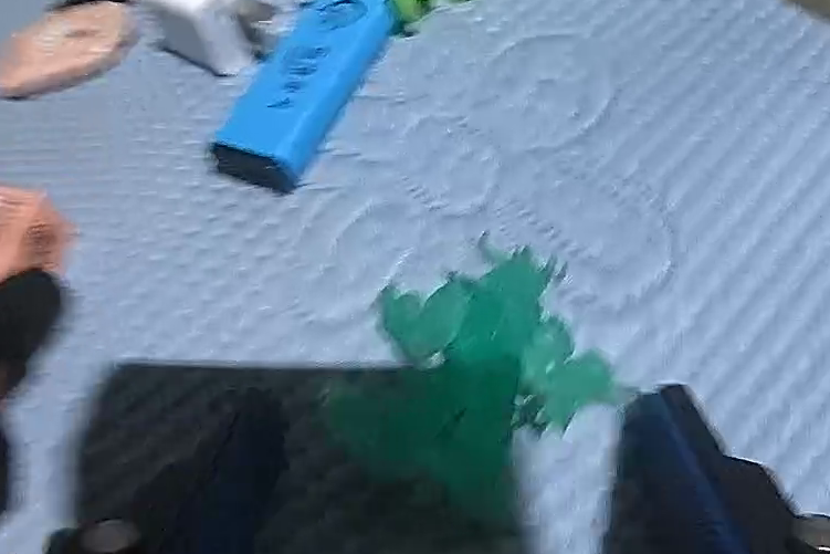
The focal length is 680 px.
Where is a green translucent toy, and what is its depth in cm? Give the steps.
Pixel: (494, 365)
Edge pixels: (382, 478), (544, 300)
Apparent size = √((544 - 382)² + (478 - 300)²) = 241 px
True size ≈ 4.8 cm
Distance from the camera = focal length · true size / apparent size = 680 · 4.8 / 241 = 13.5 cm
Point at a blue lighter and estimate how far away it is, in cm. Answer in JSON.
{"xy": [304, 85], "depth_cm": 16.8}
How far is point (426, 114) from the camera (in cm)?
17.3
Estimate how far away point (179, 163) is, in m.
0.178
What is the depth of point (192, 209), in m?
0.169
